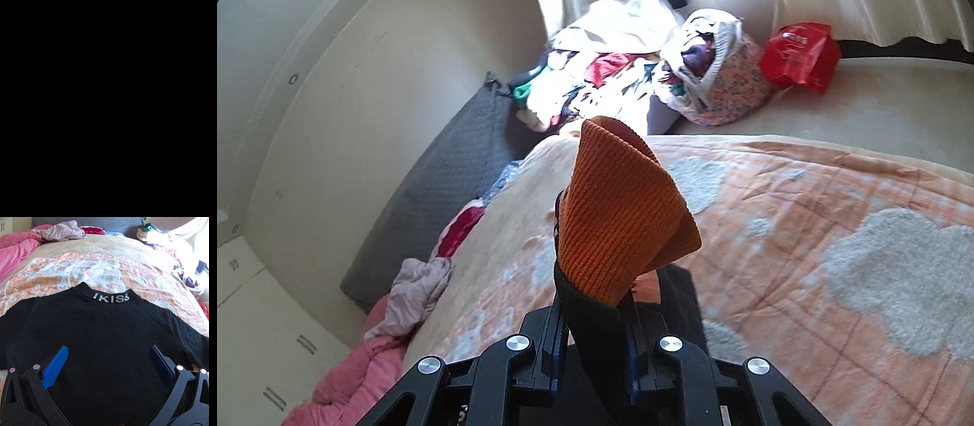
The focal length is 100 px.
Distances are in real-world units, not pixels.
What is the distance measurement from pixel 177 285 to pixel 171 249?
1.249 meters

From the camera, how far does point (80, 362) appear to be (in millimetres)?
151

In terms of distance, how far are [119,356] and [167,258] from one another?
5.460ft

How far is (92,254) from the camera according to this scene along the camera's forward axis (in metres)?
0.421

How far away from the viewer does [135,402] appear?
117 millimetres

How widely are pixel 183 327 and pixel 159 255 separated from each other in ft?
4.621

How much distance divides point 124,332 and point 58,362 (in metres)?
0.139

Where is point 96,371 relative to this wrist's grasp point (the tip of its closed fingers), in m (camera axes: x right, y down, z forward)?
(-0.016, 0.049, 0.015)

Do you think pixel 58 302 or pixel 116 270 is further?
pixel 116 270

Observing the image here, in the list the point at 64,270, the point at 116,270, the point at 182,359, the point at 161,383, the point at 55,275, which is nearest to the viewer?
the point at 161,383

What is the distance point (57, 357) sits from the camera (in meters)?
0.088

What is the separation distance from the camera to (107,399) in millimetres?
117

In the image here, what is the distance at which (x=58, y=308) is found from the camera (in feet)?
0.641

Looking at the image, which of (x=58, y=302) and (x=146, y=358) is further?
(x=58, y=302)

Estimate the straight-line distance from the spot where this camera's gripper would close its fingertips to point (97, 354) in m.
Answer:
0.042

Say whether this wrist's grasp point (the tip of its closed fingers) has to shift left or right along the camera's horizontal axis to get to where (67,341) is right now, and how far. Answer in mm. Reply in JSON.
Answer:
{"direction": "left", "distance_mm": 69}

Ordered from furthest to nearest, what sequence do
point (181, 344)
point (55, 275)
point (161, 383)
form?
point (55, 275), point (181, 344), point (161, 383)

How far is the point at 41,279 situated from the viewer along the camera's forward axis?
0.797 ft

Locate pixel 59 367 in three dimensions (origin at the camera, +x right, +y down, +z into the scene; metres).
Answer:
(-0.048, 0.048, 0.089)

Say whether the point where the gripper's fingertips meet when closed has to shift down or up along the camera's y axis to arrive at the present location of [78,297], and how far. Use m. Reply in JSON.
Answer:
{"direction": "up", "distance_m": 0.087}

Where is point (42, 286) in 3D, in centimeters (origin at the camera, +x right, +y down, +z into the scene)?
(-18.9, -10.3, 24.3)

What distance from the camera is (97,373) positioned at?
5.68 inches

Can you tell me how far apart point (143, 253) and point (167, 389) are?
0.915 metres

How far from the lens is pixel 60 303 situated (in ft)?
0.662

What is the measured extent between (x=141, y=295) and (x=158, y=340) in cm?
15.2

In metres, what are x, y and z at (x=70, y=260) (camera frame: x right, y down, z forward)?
(-0.150, -0.263, 0.354)
